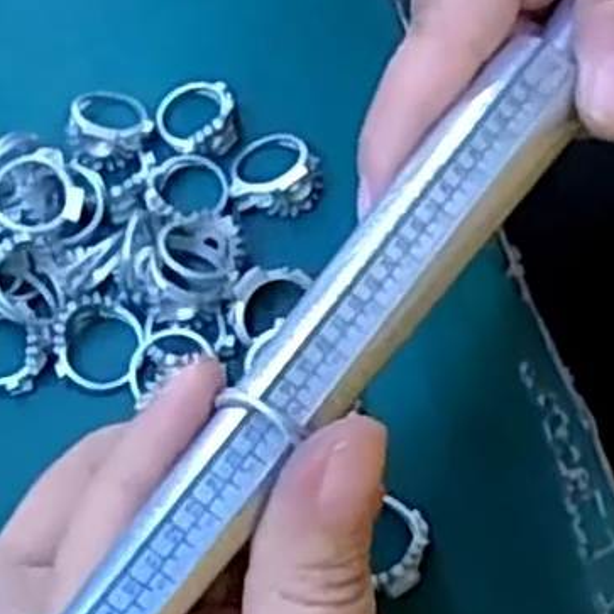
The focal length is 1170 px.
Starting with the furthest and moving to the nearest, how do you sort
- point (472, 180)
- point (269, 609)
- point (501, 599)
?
1. point (501, 599)
2. point (472, 180)
3. point (269, 609)

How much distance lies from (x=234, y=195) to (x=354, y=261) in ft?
0.339

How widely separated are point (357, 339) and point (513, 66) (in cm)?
6.9

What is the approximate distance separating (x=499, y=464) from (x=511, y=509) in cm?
1.1

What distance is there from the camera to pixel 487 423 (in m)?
0.283

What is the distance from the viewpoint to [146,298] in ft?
0.952

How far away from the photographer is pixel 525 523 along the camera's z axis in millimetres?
274

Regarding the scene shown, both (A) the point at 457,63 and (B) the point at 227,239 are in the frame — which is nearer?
(A) the point at 457,63

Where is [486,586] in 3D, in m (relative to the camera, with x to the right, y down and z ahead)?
(0.041, 0.065, 0.268)

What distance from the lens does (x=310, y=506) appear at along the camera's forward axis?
18.2cm

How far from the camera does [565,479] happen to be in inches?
10.96

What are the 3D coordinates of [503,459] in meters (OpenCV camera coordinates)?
(0.047, 0.037, 0.280)

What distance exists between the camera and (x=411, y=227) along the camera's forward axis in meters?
0.211

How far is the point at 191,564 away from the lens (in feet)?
0.585

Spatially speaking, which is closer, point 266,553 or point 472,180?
point 266,553

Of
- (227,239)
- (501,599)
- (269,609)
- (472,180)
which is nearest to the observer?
(269,609)

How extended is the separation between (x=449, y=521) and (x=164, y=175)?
11.7 centimetres

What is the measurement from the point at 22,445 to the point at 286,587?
123 mm

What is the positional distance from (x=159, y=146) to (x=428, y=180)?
0.383 ft

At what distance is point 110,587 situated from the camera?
6.89 inches

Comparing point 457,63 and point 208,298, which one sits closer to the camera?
point 457,63

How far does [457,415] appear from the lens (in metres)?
0.283

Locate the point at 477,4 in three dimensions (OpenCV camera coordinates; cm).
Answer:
(3.4, -5.9, 22.9)
